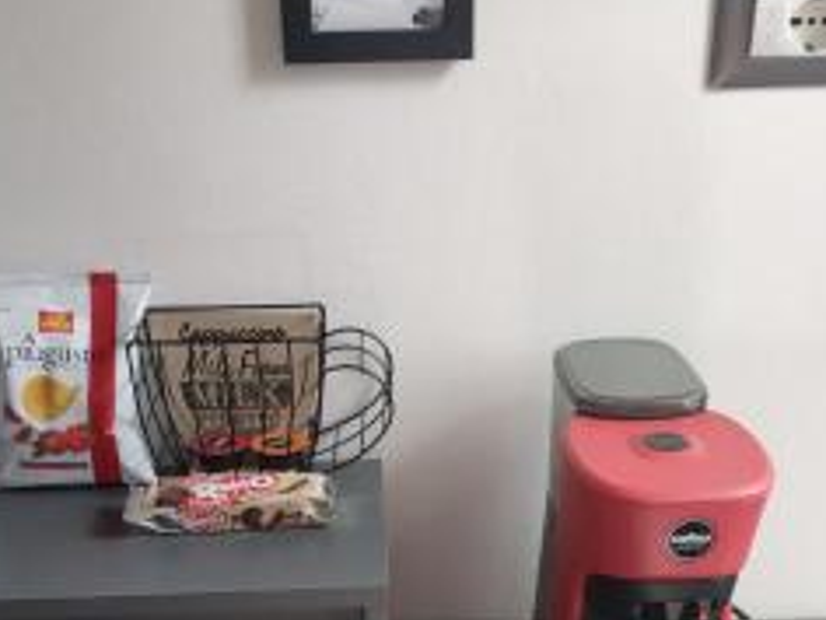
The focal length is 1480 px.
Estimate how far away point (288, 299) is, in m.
1.039
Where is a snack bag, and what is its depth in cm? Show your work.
Position in the image: (64, 383)
Opposite edges: (57, 278), (68, 485)
Span in pixels = sqrt((68 - 57)^2 + (485 - 278)^2) = 207 px
Real span ≈ 14.2 cm
Depth = focal length * real span / span in pixels = 1480 * 14.2 / 207 = 101.5 cm
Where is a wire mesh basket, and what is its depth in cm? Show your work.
Position in the image: (260, 390)
Opposite edges: (134, 383), (390, 394)
Span in pixels = sqrt((390 - 134)^2 + (394 - 383)^2) = 256 px
Real span ≈ 18.0 cm
Depth = focal length * real span / span in pixels = 1480 * 18.0 / 256 = 104.1 cm
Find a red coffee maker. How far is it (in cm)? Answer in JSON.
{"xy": [642, 586], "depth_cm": 87.0}
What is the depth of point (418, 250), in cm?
102.6
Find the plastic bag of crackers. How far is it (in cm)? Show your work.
Position in the image: (232, 502)
Opposite edges: (127, 506), (334, 499)
Span in pixels = sqrt((334 - 127)^2 + (506 - 499)^2) = 207 px
Real span ≈ 13.4 cm
Depth = focal length * real span / span in pixels = 1480 * 13.4 / 207 = 95.8 cm
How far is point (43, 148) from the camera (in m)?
0.995
